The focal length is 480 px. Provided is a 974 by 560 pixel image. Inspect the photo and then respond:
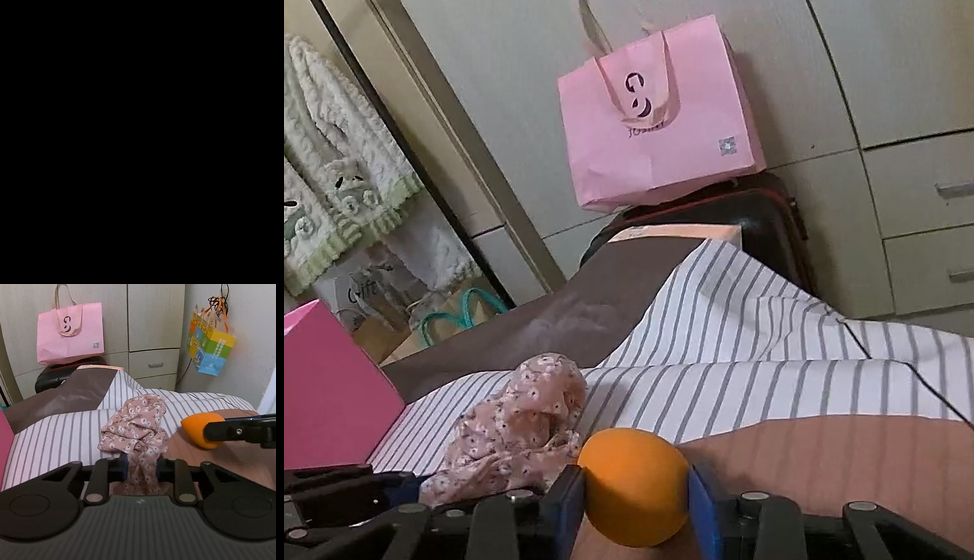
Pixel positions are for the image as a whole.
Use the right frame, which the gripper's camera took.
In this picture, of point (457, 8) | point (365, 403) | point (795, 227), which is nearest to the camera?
point (365, 403)

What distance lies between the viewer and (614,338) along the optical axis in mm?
371

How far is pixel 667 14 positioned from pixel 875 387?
76.5 centimetres

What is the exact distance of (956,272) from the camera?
32.66 inches

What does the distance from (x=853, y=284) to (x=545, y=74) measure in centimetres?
73.4

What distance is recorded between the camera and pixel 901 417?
6.30 inches

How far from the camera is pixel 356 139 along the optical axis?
3.409ft

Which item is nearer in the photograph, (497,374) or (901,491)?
(901,491)

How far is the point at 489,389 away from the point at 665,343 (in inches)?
4.85

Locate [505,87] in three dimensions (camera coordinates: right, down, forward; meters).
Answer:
(-0.244, -0.397, 0.920)

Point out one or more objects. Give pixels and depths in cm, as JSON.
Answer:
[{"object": "orange sponge", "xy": [635, 496], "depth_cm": 12.9}, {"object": "pink box", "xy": [286, 388], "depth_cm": 26.8}]

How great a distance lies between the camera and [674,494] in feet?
0.434

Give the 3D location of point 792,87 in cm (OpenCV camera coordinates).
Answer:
(27.2, -34.0, 76.2)

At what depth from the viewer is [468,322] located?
3.990 feet

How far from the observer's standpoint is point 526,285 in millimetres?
1365

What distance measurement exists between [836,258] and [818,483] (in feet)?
2.757

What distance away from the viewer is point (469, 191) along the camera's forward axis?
1.238m

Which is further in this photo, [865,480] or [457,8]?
[457,8]
